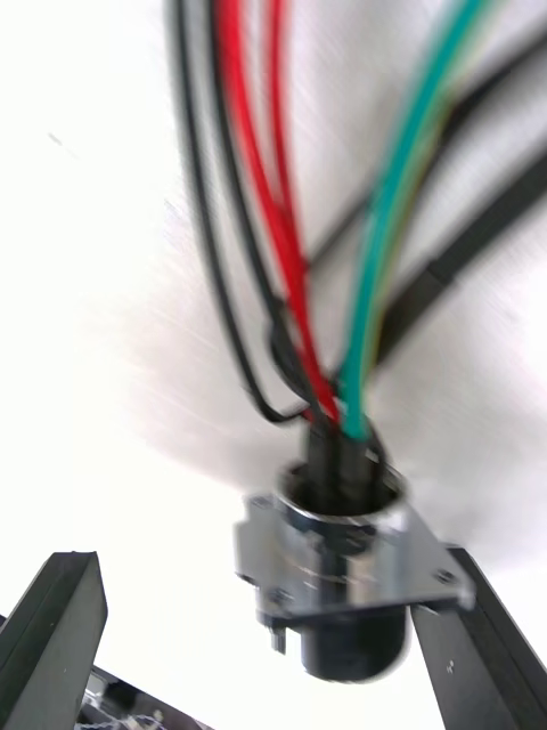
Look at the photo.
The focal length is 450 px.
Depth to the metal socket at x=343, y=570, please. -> 0.080m
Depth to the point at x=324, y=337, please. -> 0.075m
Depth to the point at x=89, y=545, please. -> 0.158m
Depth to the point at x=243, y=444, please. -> 0.097m
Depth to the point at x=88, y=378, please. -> 0.106m
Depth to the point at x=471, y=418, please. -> 0.073m
